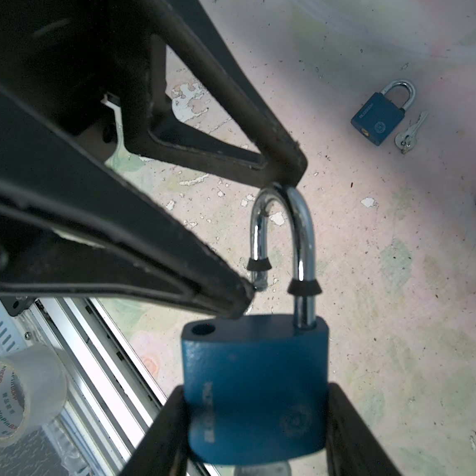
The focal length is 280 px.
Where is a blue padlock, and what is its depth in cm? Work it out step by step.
Position in the image: (380, 116)
Endpoints: (363, 134), (410, 82)
Size in pixels = sqrt((410 - 363)**2 + (134 - 82)**2) = 70 px
Physical size ~ 7.0 cm
Depth = focal length * physical size / size in pixels = 280 * 7.0 / 70 = 28.0 cm
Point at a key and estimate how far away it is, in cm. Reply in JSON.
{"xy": [404, 138], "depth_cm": 28.5}
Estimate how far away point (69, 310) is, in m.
0.36
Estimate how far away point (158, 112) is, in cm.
10.7
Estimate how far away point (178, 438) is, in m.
0.08
